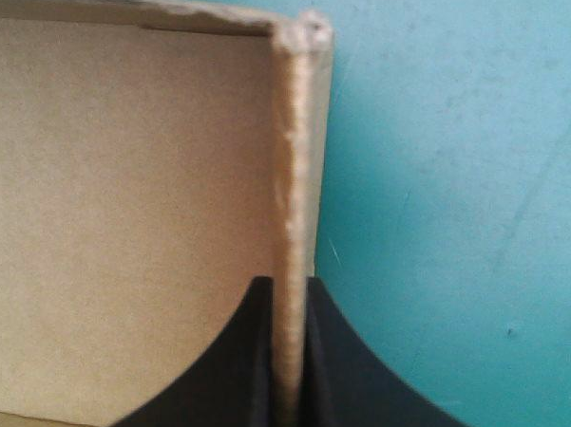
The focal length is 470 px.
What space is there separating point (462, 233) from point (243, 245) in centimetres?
8.2

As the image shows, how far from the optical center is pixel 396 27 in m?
0.165

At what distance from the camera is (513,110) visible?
0.547ft

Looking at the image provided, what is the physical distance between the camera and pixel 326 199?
7.18 inches

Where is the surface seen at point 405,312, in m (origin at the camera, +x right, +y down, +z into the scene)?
(0.047, 0.039, 0.189)

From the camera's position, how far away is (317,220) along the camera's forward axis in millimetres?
184

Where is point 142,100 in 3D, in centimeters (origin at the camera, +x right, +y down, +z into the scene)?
(-4.9, -3.9, 15.8)

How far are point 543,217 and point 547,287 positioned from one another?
2.7 cm

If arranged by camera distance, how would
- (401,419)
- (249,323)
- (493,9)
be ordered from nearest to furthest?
(401,419), (249,323), (493,9)

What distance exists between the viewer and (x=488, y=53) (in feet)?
0.536

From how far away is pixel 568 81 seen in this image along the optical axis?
162 mm

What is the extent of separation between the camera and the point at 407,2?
0.533 feet

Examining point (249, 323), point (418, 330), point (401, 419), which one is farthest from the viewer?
point (418, 330)

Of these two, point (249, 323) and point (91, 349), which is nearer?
point (249, 323)

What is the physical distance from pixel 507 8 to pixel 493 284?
0.328 ft

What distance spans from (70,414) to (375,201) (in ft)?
0.501

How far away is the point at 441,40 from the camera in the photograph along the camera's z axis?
0.164 metres

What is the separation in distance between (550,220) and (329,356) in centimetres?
12.9

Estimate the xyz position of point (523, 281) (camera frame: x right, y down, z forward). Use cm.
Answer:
(9.0, 2.5, 18.1)

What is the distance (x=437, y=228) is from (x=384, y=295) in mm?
34

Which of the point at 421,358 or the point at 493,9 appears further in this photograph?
the point at 421,358

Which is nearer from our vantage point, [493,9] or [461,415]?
[493,9]

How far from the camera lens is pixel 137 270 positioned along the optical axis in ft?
0.584
